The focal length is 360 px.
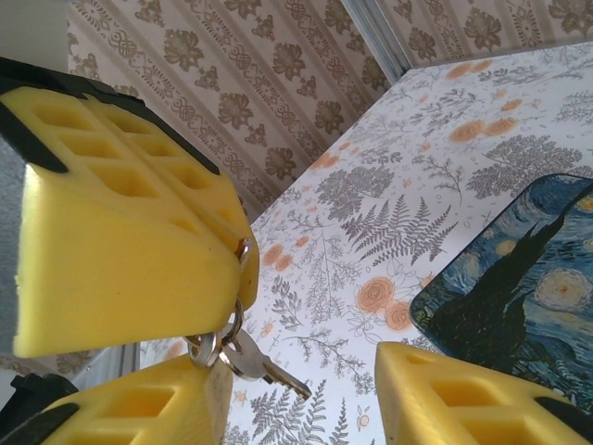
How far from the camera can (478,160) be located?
38.9cm

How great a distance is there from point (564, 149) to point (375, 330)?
23.7cm

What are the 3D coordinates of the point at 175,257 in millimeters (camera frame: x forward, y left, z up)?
(63, 22, -6)

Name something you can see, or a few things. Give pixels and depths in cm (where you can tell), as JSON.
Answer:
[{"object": "key ring", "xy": [208, 348]}, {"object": "mat", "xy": [519, 287], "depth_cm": 18.5}]

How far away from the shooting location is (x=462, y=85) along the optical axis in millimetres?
523

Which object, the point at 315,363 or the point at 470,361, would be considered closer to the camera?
the point at 470,361

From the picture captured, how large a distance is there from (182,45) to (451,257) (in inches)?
22.31

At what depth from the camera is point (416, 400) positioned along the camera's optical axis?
63 millimetres

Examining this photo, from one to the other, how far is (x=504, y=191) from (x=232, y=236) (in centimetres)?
33.5

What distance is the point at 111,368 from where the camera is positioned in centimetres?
61.7

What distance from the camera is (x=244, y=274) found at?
7.2cm

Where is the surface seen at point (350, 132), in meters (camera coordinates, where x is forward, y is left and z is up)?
(0.669, -0.095, 0.166)

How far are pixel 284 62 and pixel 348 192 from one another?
0.333 m

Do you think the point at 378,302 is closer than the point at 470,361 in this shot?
No

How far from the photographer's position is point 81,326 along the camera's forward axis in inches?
2.42

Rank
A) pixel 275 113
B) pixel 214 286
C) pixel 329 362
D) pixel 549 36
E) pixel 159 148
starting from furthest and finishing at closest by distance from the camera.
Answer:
1. pixel 275 113
2. pixel 549 36
3. pixel 329 362
4. pixel 159 148
5. pixel 214 286

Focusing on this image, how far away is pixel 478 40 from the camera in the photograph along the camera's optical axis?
57.8 cm

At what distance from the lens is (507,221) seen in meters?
0.218
